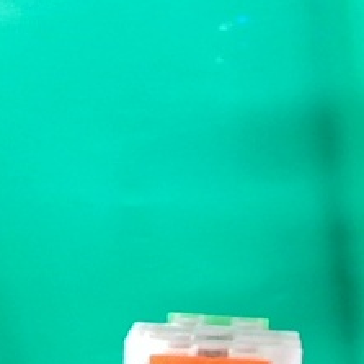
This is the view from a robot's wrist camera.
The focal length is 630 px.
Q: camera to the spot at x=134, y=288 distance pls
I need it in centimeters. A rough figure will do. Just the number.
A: 34
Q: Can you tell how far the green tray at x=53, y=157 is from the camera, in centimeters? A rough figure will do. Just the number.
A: 33
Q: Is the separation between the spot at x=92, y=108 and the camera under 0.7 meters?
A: yes
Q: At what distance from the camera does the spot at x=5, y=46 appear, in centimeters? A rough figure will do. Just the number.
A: 31
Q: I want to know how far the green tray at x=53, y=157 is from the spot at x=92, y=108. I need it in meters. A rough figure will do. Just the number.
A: 0.03
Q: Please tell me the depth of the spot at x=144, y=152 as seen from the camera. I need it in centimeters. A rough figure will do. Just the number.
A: 32
